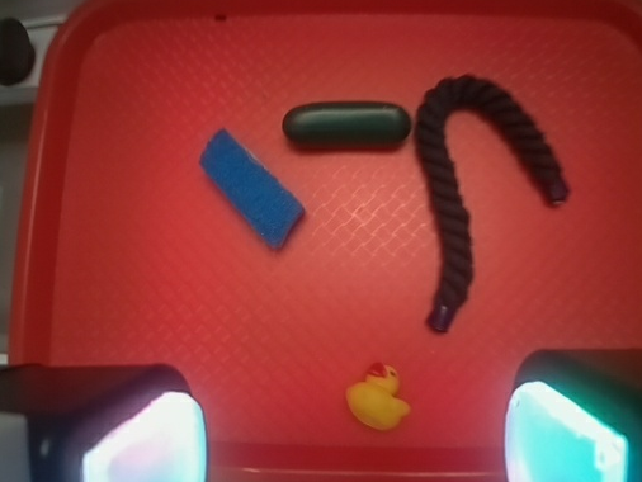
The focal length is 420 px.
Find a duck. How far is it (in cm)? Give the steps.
Location: (372, 401)
Edges: (359, 420), (398, 380)
Size in pixels = √((398 - 359)² + (420 - 380)²) = 56 px
True size ≈ 2.9 cm
Distance from the camera = focal length × true size / size in pixels = 420 × 2.9 / 56 = 21.8 cm
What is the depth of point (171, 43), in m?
0.265
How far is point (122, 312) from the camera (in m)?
0.243
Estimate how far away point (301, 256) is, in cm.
24.3
